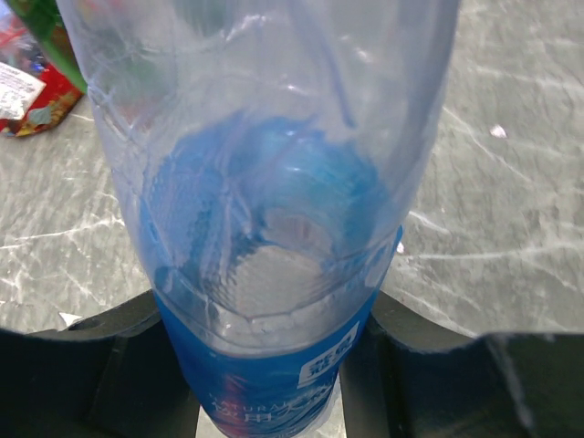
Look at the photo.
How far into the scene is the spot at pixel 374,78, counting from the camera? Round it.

I'd estimate 27 centimetres.

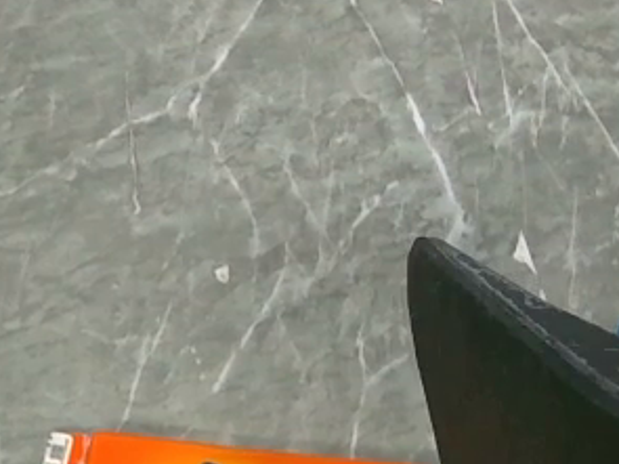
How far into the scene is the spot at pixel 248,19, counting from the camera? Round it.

I'd estimate 56 centimetres.

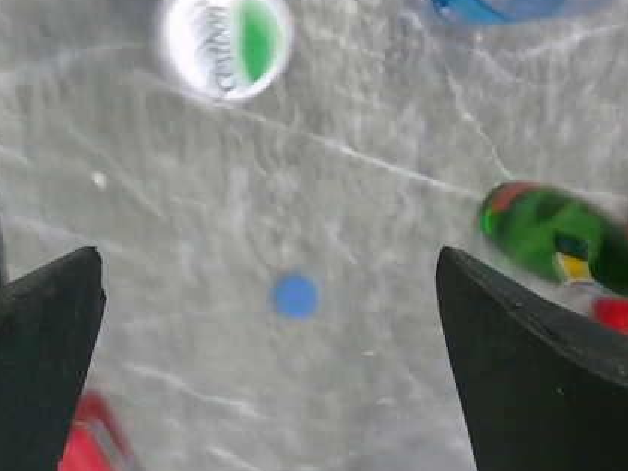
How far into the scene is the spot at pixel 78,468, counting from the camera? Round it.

I'd estimate 42 centimetres.

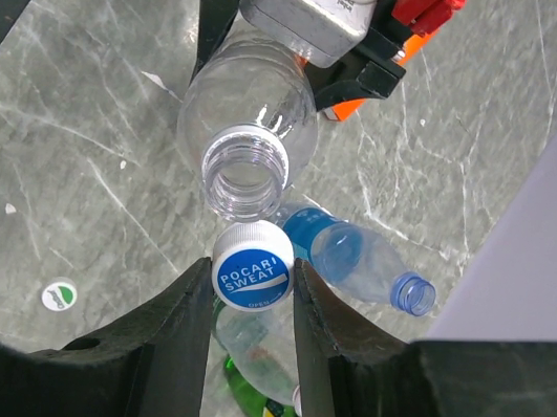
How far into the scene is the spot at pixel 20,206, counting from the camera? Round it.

I'd estimate 37 centimetres.

